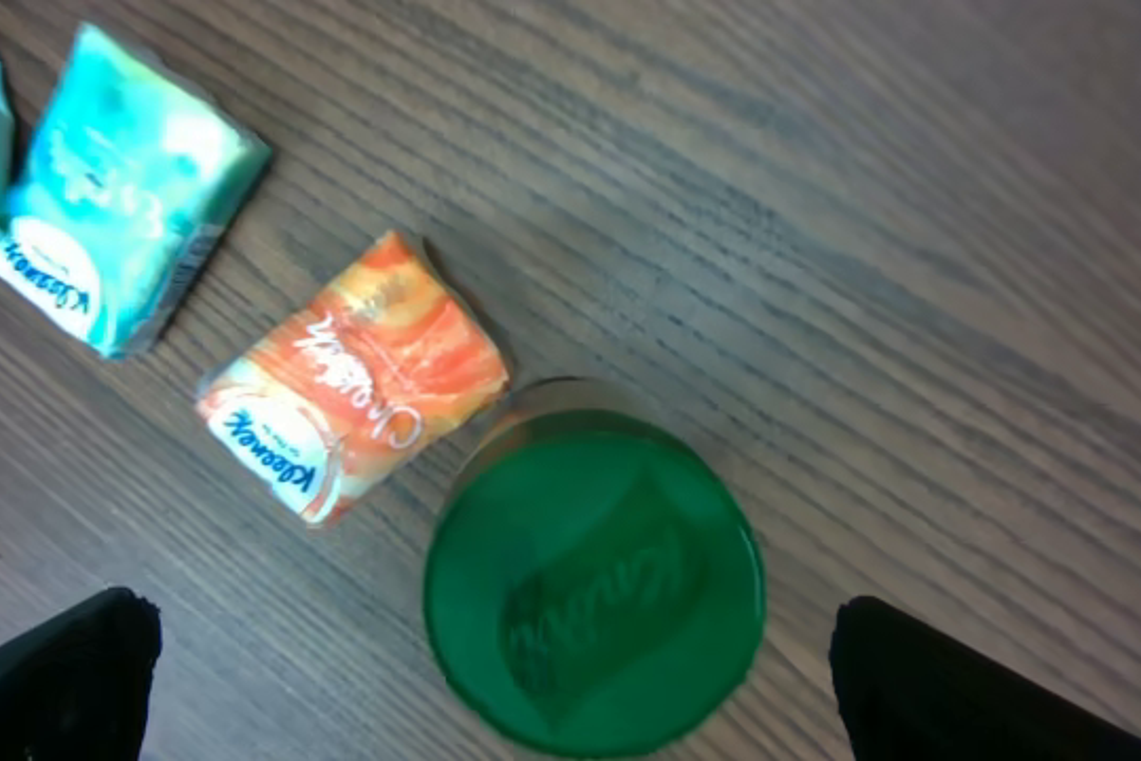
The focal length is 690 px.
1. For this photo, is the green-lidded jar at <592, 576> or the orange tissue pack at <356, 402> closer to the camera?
green-lidded jar
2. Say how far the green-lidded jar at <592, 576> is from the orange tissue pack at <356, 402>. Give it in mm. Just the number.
83
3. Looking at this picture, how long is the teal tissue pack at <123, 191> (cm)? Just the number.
7.3
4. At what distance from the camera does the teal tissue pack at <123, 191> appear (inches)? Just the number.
7.0
